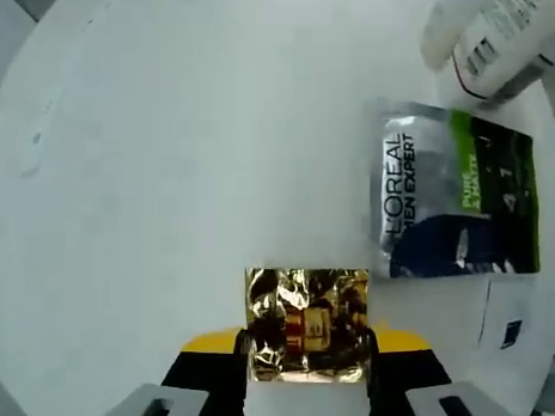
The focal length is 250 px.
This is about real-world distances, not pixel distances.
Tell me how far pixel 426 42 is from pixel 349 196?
14.6 centimetres

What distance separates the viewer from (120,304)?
0.500 feet

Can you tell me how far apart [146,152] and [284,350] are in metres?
0.160

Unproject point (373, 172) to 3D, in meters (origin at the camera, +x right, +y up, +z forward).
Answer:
(0.058, 0.022, 0.146)

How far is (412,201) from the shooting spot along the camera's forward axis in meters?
0.138

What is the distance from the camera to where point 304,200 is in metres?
0.148

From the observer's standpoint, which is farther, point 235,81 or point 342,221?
point 235,81

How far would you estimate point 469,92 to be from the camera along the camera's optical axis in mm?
114

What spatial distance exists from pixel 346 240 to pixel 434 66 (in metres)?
0.159

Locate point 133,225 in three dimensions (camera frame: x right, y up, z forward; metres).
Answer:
(-0.103, -0.011, 0.159)

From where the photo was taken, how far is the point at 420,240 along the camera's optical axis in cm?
13.3

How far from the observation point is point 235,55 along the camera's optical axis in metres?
0.171

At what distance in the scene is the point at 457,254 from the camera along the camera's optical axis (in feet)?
0.421

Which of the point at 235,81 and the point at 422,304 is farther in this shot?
the point at 235,81

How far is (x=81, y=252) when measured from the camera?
163 millimetres

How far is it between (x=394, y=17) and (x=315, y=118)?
0.467ft

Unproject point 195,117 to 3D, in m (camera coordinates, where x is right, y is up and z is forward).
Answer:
(-0.058, 0.064, 0.165)

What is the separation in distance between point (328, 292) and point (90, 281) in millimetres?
183

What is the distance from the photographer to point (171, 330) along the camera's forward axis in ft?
0.477

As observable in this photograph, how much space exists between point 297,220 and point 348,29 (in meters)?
0.163

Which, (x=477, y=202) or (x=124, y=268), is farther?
(x=124, y=268)
